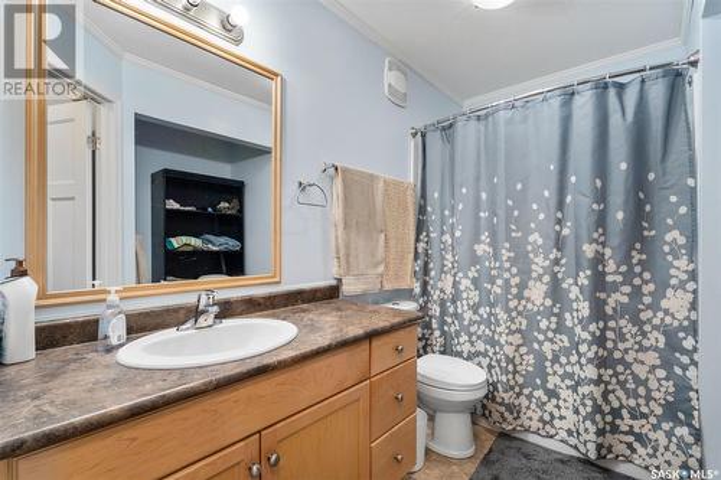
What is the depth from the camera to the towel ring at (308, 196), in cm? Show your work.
Opposite edges: (295, 196), (327, 196)
True size across the line of sight ≈ 15.8 cm
Apparent size = 327 − 295 = 32 px
Focal length ≈ 320 px
Distance from the camera = focal length × true size / apparent size = 320 × 15.8 / 32 = 158.0 cm
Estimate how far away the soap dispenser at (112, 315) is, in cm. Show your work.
Opposite edges: (110, 288), (113, 348)
True size across the line of sight ≈ 18.0 cm
Apparent size = √((113 − 110)² + (348 − 288)²) = 60 px
Distance from the camera = focal length × true size / apparent size = 320 × 18.0 / 60 = 96.0 cm
